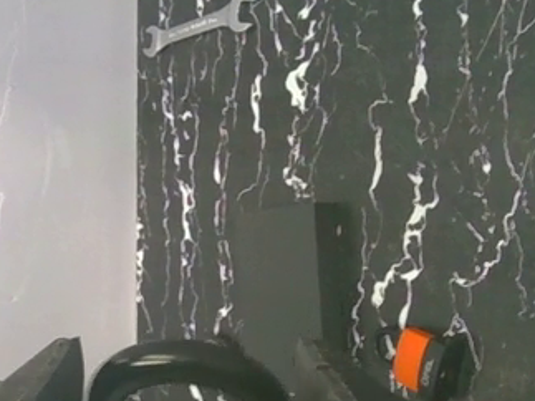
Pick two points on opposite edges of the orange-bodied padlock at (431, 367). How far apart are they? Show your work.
Real span ≈ 5.4 cm
Edges: (386, 360), (461, 372)
Apparent span = sqrt((461 - 386)^2 + (372 - 360)^2) = 76 px
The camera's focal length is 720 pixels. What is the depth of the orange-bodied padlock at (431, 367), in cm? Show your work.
Distance from the camera = focal length * real span / apparent span = 720 * 5.4 / 76 = 51.2 cm
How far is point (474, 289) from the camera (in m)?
0.497
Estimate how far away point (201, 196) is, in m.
0.738
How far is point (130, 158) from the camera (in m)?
0.854
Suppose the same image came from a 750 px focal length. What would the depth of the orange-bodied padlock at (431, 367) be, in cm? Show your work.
Distance from the camera = focal length * real span / apparent span = 750 * 5.4 / 76 = 53.3 cm
